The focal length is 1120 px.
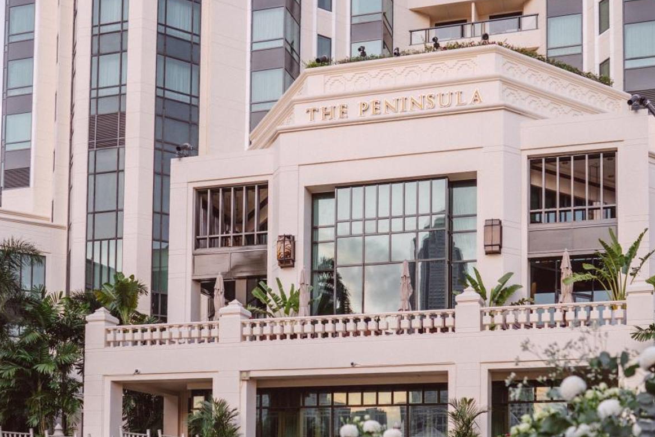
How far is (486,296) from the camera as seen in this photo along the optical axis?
91.5ft

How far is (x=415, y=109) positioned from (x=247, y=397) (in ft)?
28.6

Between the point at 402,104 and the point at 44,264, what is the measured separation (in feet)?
57.8

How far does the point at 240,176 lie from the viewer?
105 ft

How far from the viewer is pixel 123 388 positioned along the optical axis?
2865 centimetres

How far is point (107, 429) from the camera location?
27988 millimetres

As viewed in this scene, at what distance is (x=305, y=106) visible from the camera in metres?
30.4

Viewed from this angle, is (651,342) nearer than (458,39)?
Yes

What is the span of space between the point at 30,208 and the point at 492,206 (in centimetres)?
2140

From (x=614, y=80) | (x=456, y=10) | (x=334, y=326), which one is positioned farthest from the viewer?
(x=456, y=10)

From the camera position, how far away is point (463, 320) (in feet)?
83.9

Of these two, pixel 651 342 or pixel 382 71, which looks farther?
pixel 382 71

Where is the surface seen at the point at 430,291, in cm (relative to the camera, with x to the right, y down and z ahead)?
(267, 191, 2933)

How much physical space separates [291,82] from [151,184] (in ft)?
23.2

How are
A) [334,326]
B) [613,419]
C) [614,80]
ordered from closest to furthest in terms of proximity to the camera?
[613,419] < [334,326] < [614,80]

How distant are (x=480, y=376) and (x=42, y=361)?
11567 millimetres

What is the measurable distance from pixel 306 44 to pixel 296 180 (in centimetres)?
1495

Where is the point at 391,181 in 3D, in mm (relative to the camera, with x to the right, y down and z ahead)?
(1683, -966, 29741)

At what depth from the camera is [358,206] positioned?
3003cm

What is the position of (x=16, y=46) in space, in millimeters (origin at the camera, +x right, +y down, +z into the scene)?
(-12635, -6996, 45016)

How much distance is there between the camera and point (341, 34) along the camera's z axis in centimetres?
4477

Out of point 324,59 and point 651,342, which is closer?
point 651,342

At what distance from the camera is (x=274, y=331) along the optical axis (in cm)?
2710
